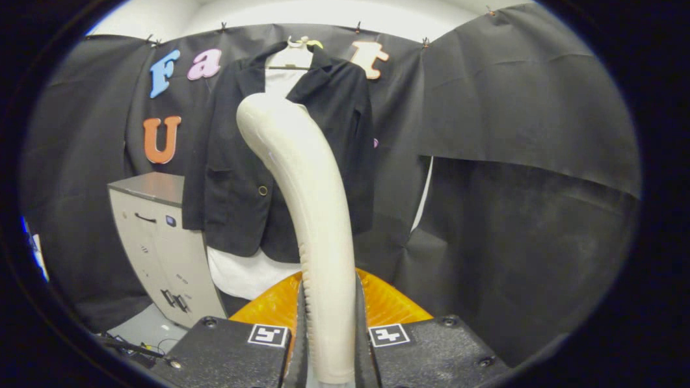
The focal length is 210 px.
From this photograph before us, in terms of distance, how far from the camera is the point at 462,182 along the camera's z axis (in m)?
0.751

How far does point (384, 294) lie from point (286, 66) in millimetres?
586

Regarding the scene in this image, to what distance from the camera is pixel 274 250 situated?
48.0cm

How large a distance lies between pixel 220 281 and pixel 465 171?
3.103ft

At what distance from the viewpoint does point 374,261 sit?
1.069 metres

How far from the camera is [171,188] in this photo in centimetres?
55.3

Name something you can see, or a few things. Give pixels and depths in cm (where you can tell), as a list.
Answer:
- cream-white garment steamer (309, 205)
- grey cabinet (156, 237)
- white shirt (237, 276): 46.6 cm
- hanger (296, 46)
- black jacket (237, 166): 44.2 cm

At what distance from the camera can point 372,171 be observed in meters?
0.579

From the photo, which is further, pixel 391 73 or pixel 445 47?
pixel 391 73

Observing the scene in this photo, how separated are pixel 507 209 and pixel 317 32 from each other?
122.5 cm

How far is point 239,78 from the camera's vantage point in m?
0.406

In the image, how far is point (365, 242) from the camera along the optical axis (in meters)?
1.040

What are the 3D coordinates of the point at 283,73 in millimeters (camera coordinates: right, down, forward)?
(-154, -356, 438)

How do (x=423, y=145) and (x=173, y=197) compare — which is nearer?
(x=173, y=197)

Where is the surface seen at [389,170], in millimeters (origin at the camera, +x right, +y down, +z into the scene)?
(212, -127, 984)

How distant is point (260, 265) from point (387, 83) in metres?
1.032

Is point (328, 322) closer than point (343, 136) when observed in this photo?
Yes

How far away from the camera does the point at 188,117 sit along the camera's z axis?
0.777 m
